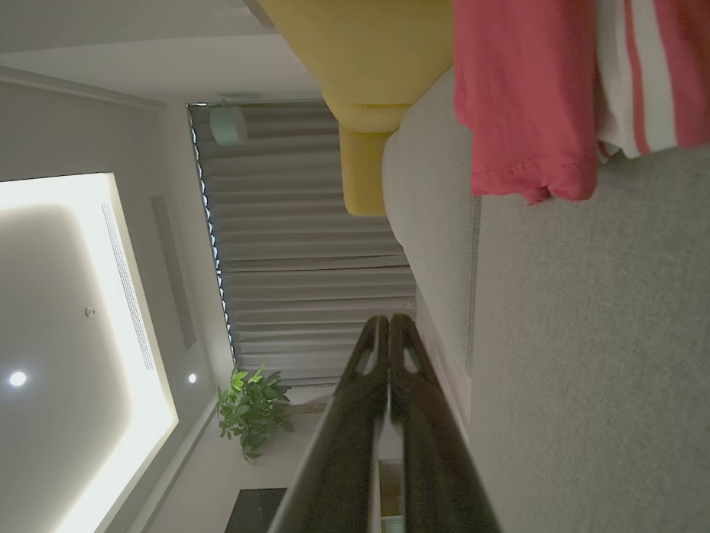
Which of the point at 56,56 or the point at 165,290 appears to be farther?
the point at 165,290

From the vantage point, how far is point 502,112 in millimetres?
204

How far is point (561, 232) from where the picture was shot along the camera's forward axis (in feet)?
0.668

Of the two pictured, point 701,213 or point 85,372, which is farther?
point 85,372

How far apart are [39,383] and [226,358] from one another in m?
1.943

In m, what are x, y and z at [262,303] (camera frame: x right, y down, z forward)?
(-0.959, 0.389, 4.006)

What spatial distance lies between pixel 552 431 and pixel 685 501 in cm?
9.2

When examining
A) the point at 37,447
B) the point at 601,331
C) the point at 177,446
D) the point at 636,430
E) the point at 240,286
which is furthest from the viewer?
the point at 240,286

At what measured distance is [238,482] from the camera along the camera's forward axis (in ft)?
9.825

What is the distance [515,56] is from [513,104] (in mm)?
23

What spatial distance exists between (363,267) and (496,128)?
363.5 centimetres

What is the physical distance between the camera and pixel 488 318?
33.4 centimetres

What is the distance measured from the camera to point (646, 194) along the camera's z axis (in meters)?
0.141

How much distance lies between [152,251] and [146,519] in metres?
2.094

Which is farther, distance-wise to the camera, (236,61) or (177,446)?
(177,446)

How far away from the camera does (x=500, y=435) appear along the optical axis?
29.9 cm

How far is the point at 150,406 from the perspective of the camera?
10.846ft

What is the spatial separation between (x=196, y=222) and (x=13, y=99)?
1.739 m

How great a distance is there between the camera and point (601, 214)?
6.64 inches

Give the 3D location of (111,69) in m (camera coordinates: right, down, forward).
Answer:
(-1.279, -1.036, 2.123)

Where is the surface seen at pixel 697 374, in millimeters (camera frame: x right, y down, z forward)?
(119, 37, 117)

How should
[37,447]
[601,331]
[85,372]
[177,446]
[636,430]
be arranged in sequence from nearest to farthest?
[636,430] → [601,331] → [37,447] → [85,372] → [177,446]

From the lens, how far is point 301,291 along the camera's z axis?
12.969 ft
